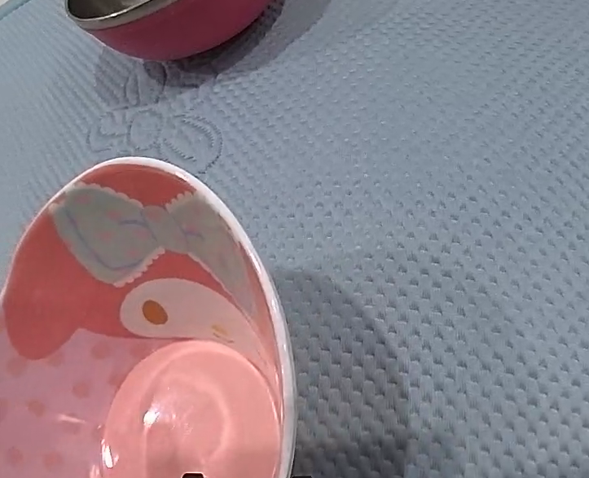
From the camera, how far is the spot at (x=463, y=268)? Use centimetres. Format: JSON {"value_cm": 18.3}
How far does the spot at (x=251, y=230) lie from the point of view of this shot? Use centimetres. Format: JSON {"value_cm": 22.2}
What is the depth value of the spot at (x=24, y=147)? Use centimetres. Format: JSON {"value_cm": 32.0}
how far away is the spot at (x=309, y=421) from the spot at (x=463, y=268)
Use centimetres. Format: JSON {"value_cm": 8.3}
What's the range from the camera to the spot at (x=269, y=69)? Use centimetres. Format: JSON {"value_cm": 25.6}
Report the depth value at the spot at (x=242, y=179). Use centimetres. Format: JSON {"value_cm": 23.4}
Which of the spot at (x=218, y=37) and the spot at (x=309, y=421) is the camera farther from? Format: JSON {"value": "spot at (x=218, y=37)"}
